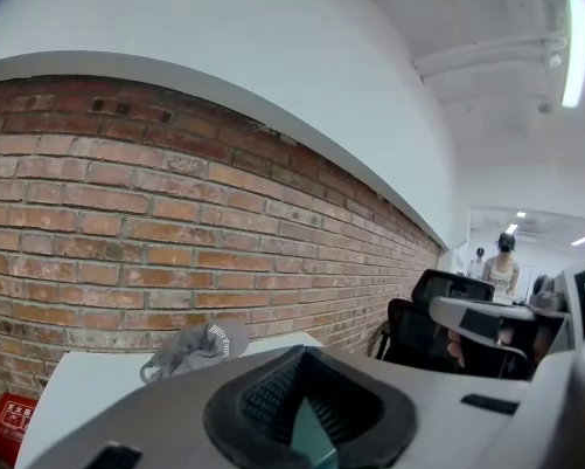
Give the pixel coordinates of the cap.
(194, 349)
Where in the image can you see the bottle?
no bottle visible
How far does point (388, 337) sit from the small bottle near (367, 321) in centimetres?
no small bottle in view
